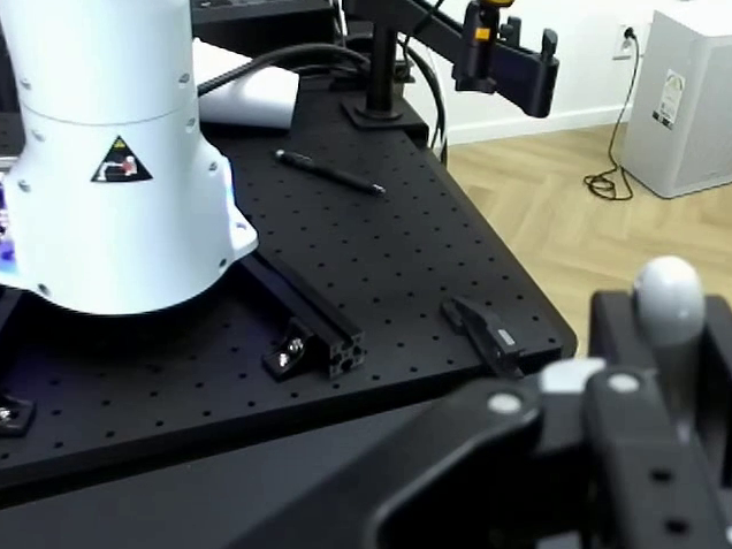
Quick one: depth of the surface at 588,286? That's 197.3 cm.
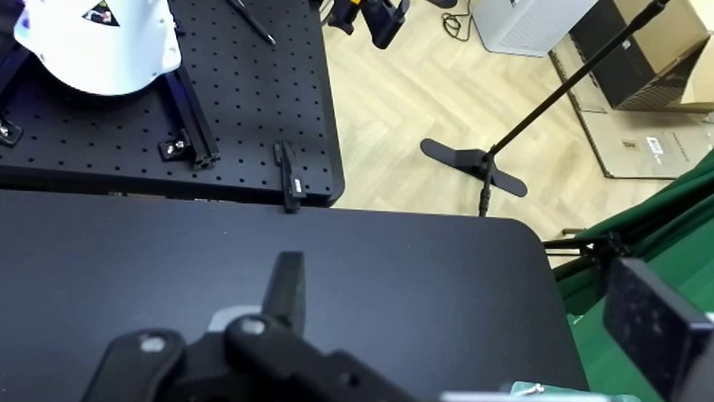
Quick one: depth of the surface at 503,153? That's 211.0 cm.
